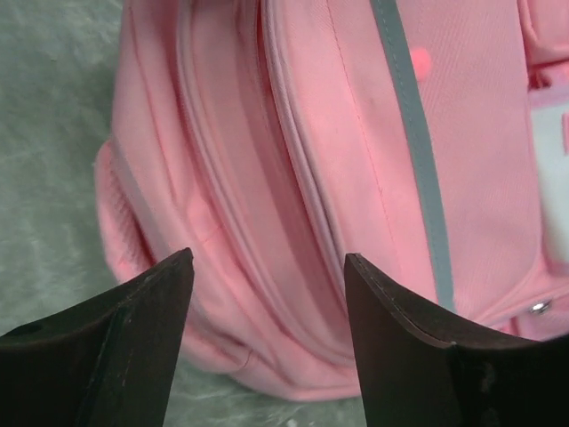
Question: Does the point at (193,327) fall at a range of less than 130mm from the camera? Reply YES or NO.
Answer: NO.

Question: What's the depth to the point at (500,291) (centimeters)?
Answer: 23.2cm.

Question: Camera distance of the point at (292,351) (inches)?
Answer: 7.7in.

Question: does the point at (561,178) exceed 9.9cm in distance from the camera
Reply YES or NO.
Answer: YES.

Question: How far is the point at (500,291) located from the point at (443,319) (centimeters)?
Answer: 18.0cm.

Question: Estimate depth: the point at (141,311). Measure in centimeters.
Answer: 9.7cm.

